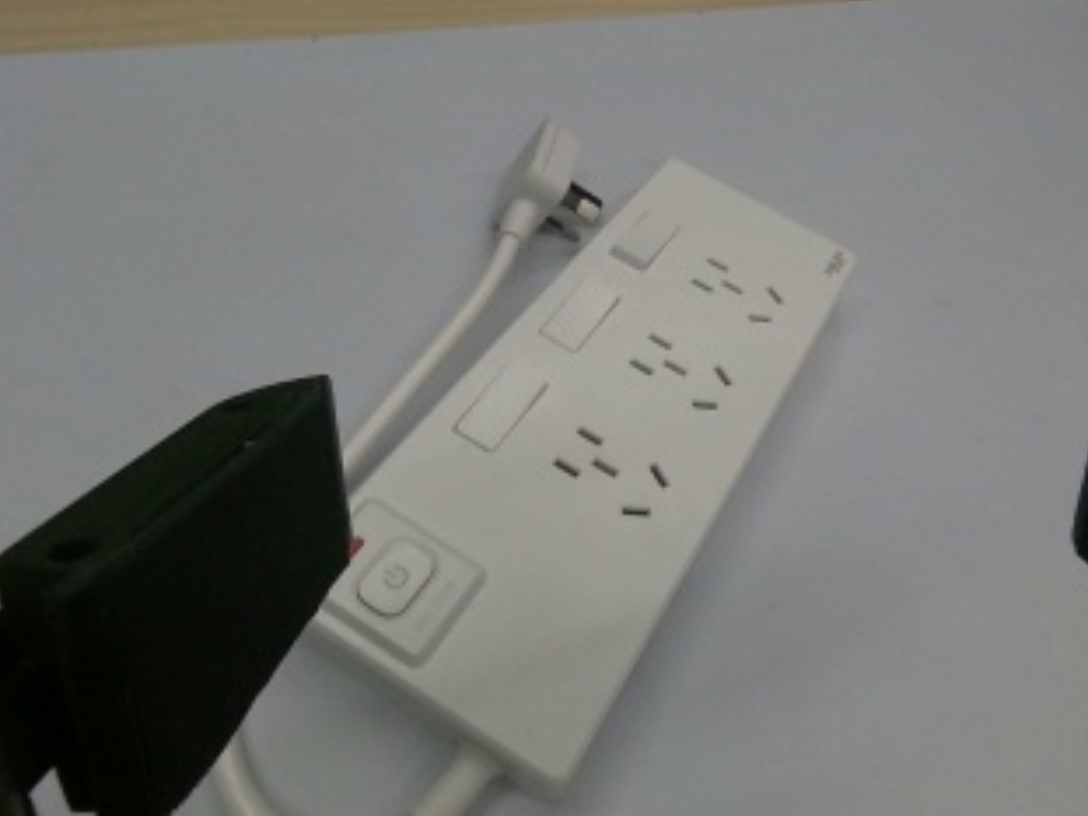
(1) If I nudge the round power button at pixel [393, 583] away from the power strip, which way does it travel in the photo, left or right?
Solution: left
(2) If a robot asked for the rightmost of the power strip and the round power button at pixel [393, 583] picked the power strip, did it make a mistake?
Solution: no
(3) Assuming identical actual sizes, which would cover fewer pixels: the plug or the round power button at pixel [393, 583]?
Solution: the plug
